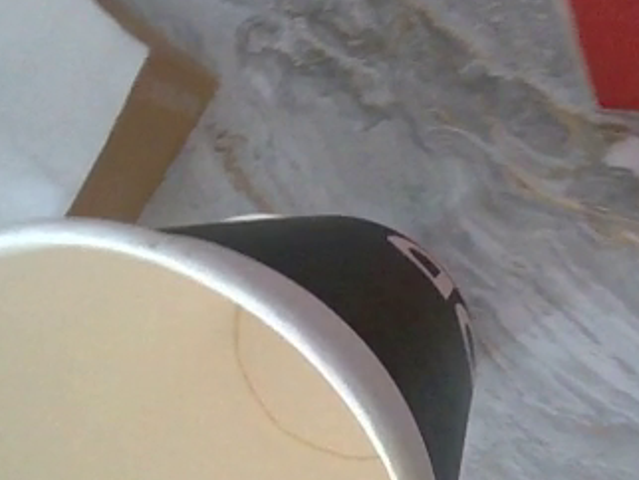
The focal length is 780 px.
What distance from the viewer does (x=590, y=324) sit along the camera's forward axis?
1.135 ft

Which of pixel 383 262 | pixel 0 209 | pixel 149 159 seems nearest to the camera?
pixel 383 262

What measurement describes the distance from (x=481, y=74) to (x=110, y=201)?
20.8 cm

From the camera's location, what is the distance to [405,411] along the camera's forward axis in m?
0.09

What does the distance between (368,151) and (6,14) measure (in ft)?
0.78

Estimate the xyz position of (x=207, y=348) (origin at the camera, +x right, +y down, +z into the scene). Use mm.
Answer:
(-23, 23, 169)

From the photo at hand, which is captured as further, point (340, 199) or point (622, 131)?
point (340, 199)

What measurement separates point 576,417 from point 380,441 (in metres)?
0.29

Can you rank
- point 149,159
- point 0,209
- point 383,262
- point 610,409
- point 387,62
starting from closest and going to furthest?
1. point 383,262
2. point 610,409
3. point 387,62
4. point 149,159
5. point 0,209

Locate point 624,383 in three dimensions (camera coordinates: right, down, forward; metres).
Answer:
(0.139, 0.066, 0.336)

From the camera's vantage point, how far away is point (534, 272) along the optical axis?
36.0 cm

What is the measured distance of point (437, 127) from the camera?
15.33 inches

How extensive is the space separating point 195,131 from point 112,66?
0.184 feet

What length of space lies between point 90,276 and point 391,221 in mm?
278

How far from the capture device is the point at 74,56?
1.517 ft

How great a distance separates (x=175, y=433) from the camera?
16.0 centimetres

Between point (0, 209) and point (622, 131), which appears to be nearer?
point (622, 131)

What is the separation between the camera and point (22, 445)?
5.27 inches

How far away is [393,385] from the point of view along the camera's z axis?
0.09 metres

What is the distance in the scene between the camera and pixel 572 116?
1.182 ft

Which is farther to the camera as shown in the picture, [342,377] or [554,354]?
[554,354]

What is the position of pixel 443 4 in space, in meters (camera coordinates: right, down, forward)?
(0.064, -0.119, 0.395)

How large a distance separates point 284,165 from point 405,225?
3.06 inches
